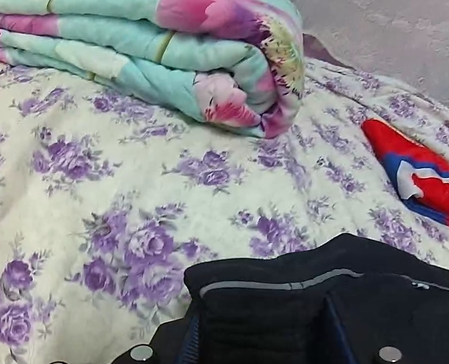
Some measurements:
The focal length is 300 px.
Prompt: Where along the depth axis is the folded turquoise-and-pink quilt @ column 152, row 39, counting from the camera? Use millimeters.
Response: about 244 mm

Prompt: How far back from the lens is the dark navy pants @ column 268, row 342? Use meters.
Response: about 0.11 m

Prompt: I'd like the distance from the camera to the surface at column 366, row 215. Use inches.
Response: about 11 in

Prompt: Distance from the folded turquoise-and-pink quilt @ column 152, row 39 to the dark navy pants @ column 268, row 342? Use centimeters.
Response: about 25 cm

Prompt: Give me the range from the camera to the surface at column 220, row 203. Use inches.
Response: about 8 in

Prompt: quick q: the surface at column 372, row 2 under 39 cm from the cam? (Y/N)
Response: N

